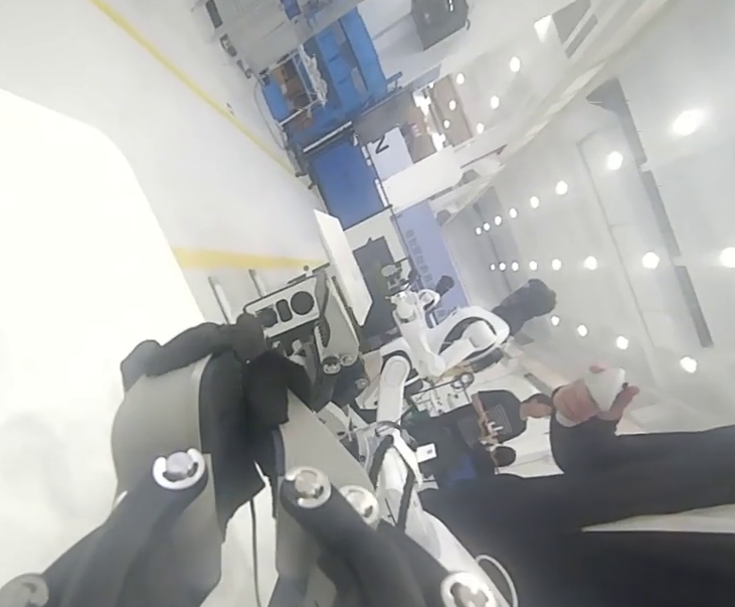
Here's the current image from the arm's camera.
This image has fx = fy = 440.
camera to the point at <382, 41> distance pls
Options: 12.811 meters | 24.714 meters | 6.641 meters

6.641 meters

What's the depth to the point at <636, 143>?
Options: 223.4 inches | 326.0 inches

326.0 inches

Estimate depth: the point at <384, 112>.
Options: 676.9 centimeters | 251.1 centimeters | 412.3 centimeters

676.9 centimeters

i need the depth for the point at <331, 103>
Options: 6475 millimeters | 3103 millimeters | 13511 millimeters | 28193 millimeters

6475 millimeters

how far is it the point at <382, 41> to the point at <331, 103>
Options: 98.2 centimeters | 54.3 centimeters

98.2 centimeters

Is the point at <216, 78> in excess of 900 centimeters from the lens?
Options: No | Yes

No

